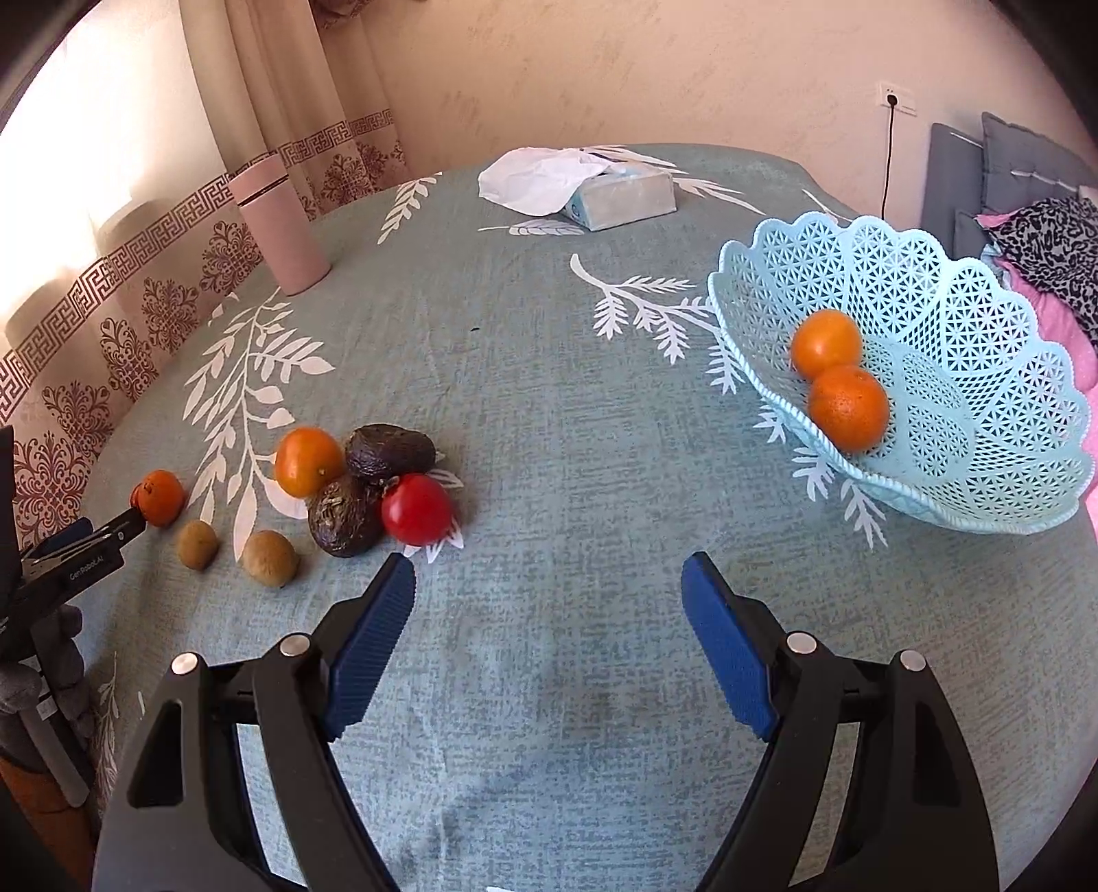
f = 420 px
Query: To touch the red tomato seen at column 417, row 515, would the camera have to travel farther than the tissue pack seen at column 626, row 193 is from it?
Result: no
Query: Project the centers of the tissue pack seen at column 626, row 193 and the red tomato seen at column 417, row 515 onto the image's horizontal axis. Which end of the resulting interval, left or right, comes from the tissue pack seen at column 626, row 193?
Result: right
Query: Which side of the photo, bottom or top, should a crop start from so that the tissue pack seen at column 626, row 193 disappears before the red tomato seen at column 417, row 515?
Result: top
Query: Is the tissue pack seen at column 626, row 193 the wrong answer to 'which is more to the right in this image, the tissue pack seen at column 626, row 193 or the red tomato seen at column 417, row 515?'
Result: no
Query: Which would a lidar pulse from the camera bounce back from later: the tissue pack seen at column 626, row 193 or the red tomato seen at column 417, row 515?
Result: the tissue pack
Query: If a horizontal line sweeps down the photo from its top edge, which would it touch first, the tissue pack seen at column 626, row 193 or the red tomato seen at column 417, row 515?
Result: the tissue pack
